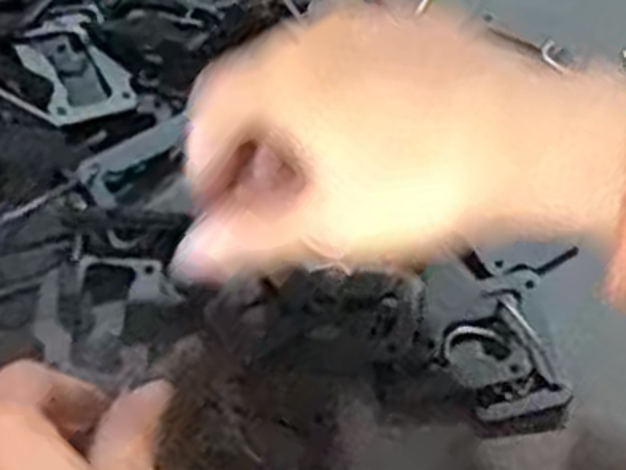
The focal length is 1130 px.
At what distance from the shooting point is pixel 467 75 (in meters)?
0.30

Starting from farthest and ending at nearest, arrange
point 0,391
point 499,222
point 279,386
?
point 279,386 > point 0,391 > point 499,222

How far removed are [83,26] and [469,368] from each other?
0.673 feet

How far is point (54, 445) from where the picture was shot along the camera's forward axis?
306 millimetres

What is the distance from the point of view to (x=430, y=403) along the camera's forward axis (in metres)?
0.38

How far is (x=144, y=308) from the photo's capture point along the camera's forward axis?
0.40 meters

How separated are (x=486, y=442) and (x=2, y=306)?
17.5 centimetres

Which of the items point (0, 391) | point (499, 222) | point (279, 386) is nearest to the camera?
point (499, 222)

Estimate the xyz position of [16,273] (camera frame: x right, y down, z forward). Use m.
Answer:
(-0.102, 0.013, 0.409)

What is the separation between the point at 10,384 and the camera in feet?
1.14

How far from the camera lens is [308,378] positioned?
1.252 feet

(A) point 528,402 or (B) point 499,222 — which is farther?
(A) point 528,402

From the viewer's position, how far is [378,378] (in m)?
0.38

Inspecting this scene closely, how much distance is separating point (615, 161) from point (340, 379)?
0.459ft

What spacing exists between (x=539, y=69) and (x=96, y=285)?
18.2cm

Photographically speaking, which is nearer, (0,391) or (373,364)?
(0,391)

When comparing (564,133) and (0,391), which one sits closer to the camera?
(564,133)

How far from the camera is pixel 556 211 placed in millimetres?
281

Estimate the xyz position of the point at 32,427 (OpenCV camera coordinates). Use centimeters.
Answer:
(-7.2, 5.0, 30.7)

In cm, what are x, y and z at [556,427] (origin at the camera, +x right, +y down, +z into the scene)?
(7.9, 6.3, 36.6)

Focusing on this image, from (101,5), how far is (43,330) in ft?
0.47

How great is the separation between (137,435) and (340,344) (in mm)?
76

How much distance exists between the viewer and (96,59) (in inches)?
17.69
